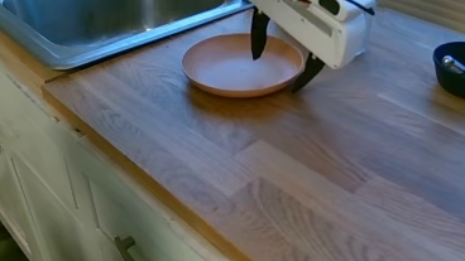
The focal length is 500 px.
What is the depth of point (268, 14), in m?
0.70
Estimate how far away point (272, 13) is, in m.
0.69
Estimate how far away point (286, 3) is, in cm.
66.2
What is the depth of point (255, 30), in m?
0.74
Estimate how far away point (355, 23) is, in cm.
60.8
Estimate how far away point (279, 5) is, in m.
0.67
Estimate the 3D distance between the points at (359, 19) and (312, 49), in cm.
7.8
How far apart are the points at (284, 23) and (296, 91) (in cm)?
10.7
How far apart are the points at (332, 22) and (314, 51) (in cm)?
6.6
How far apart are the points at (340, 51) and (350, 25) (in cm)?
3.6
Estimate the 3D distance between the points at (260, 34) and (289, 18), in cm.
7.8
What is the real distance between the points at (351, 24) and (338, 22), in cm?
1.8
